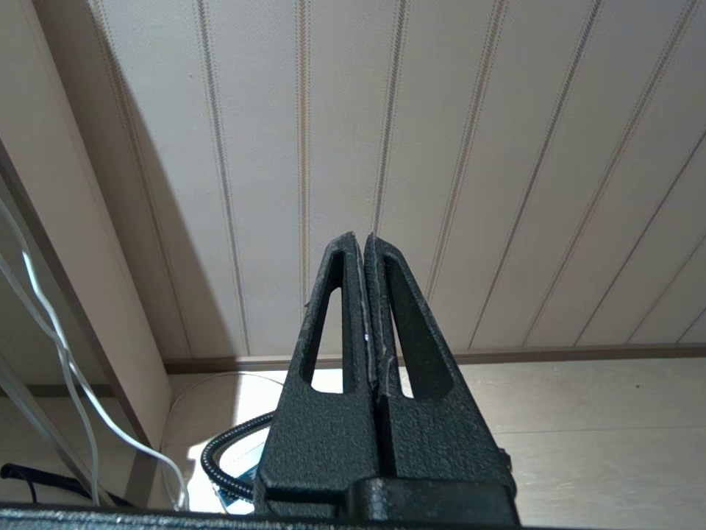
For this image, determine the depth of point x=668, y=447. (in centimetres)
108.2 centimetres
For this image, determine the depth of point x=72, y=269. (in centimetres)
63.2 centimetres
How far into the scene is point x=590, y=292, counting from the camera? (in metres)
1.044 metres
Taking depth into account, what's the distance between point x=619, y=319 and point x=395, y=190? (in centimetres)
65.4 centimetres
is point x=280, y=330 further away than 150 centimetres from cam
no
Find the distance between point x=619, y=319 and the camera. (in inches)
44.1 inches
